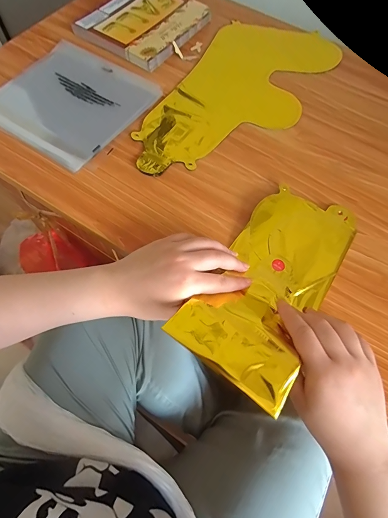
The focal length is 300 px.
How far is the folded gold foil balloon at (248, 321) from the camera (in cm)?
33.4
